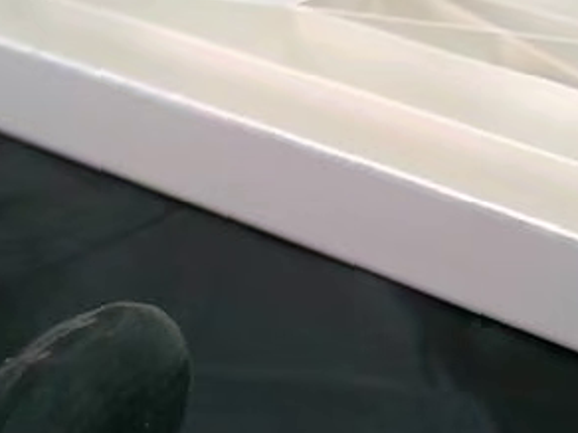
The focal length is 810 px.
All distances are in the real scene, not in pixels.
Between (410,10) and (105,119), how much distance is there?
20.2 cm

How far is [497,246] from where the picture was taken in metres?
0.20

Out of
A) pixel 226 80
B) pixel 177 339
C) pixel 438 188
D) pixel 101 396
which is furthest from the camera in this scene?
pixel 226 80

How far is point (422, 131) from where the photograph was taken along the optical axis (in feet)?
0.77

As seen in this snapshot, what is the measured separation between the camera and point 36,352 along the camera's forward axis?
0.283 ft

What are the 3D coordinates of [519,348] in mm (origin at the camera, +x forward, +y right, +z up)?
(204, 61, -35)

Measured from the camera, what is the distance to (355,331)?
8.13 inches

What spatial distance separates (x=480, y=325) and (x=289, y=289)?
0.05m

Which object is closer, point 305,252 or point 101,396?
point 101,396

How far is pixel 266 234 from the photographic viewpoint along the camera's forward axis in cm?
23.7

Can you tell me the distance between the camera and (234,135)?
21.7cm

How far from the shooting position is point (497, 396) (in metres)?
0.19

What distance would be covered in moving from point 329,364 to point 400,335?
2.3cm

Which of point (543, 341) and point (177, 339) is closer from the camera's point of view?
point (177, 339)

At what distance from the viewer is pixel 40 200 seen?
0.24 metres

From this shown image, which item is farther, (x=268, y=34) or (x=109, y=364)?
(x=268, y=34)

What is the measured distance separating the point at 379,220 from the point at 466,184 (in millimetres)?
37

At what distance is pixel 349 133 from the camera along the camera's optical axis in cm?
24.2

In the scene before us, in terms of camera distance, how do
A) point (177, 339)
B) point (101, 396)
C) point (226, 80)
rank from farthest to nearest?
1. point (226, 80)
2. point (177, 339)
3. point (101, 396)

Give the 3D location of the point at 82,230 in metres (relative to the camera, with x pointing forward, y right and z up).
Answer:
(0.230, -0.058, -0.004)

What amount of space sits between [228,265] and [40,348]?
137 millimetres

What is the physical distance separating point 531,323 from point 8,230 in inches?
5.66

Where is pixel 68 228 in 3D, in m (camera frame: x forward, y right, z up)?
(0.230, -0.061, -0.004)
